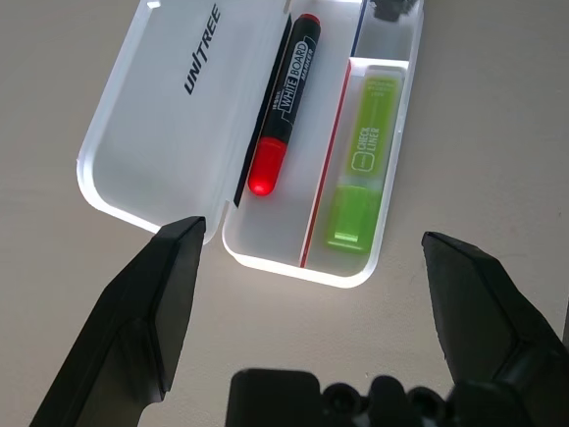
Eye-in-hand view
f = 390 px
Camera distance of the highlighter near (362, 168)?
about 21.9 cm
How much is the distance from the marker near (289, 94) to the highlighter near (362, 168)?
about 6.7 cm
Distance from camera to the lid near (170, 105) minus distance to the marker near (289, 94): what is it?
about -5.0 cm
